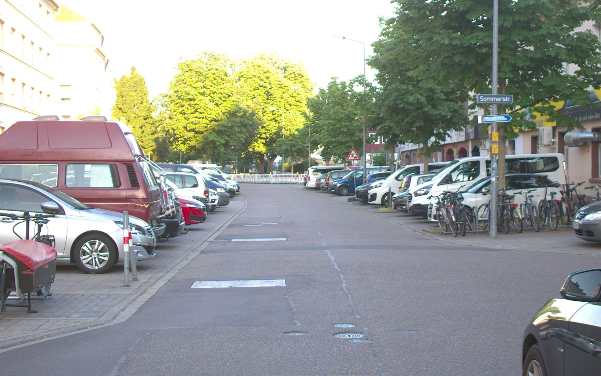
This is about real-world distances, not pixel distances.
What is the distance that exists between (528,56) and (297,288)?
1477cm

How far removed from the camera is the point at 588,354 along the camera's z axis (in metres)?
4.77

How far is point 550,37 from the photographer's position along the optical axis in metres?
26.0

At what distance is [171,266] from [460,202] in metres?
10.4

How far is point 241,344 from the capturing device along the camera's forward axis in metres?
9.49

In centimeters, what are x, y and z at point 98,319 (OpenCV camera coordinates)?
(-214, 143, 1143)

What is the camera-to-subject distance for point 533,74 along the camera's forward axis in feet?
95.9

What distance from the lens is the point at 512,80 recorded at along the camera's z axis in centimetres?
2778

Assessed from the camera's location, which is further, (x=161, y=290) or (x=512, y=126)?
(x=512, y=126)

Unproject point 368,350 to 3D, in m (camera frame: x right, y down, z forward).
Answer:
(0.60, 1.42, 9.21)

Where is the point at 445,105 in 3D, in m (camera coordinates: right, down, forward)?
(5.86, -3.11, 42.61)

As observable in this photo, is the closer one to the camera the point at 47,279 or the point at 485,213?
the point at 47,279

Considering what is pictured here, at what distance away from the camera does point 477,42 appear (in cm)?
2639

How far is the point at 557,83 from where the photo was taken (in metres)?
26.5

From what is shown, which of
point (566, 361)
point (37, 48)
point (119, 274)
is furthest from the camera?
point (37, 48)

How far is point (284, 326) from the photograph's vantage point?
34.9ft

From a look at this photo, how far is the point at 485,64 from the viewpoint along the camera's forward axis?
27747 millimetres

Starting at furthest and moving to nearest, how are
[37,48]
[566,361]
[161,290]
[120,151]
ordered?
1. [37,48]
2. [120,151]
3. [161,290]
4. [566,361]

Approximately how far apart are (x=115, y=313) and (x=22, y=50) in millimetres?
56559

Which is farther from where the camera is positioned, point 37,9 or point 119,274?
point 37,9

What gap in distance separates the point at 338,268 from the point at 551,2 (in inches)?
447

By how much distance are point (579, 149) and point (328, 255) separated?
21.7m

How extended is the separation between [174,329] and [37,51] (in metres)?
61.7
